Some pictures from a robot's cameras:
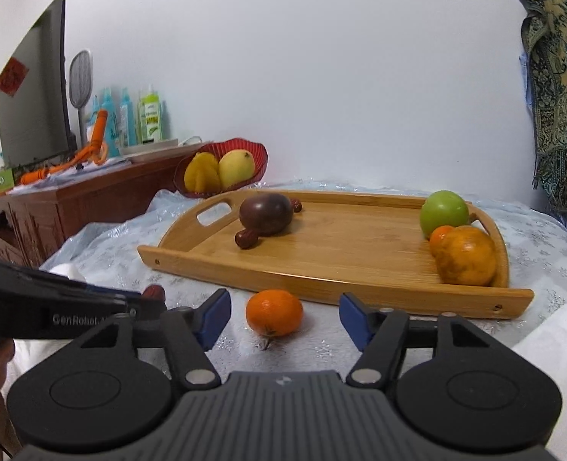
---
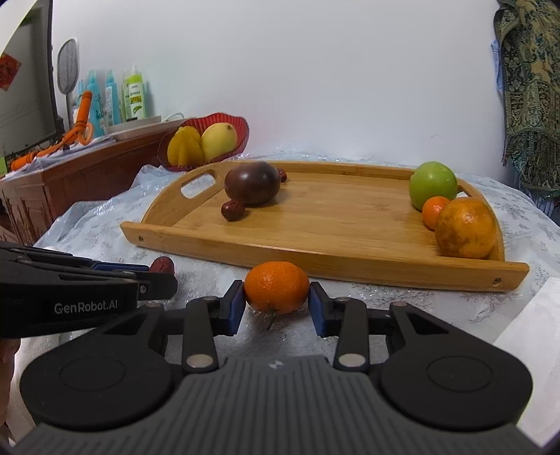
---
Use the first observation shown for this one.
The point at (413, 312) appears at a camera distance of 194 millimetres.
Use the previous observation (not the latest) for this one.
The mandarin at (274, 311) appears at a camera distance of 183 millimetres.
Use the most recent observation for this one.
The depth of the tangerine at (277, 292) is 127 millimetres.
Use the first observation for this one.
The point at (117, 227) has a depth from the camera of 451 millimetres.
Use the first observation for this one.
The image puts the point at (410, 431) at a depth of 39 millimetres.
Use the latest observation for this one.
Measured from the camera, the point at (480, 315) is 136 millimetres away.
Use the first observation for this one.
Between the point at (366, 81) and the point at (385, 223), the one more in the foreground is the point at (385, 223).
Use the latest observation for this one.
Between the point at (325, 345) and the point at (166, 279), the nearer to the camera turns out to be the point at (325, 345).
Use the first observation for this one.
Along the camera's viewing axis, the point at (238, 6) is 658 millimetres out.
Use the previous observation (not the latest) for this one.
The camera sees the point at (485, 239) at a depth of 178 millimetres.
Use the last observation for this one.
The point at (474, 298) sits 150 millimetres from the camera.
